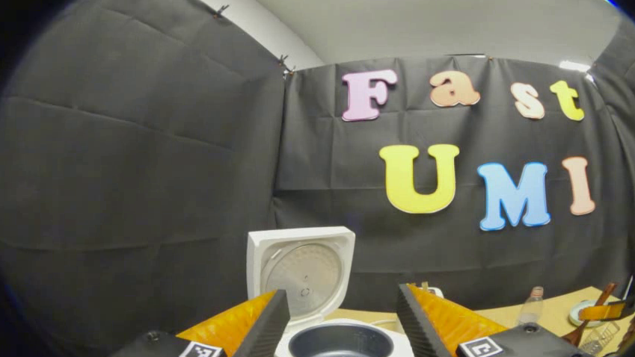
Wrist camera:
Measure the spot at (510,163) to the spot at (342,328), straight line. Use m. 0.963 m.
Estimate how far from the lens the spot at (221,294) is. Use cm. 80.6 cm.
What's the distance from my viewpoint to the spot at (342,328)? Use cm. 47.7 cm.
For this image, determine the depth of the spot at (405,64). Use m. 1.122 m.
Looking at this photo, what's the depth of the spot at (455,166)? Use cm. 88.2 cm.
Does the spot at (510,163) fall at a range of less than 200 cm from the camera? Yep.
